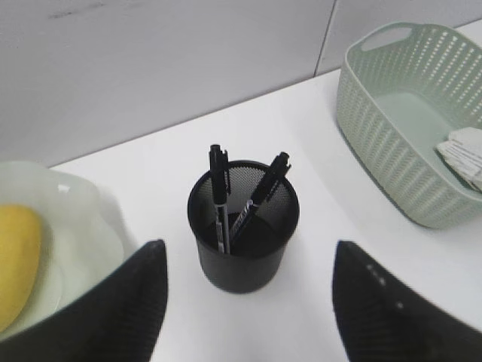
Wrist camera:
Input: Say whether the pen holder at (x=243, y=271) is less than 26 cm from the pincer tips.
Output: yes
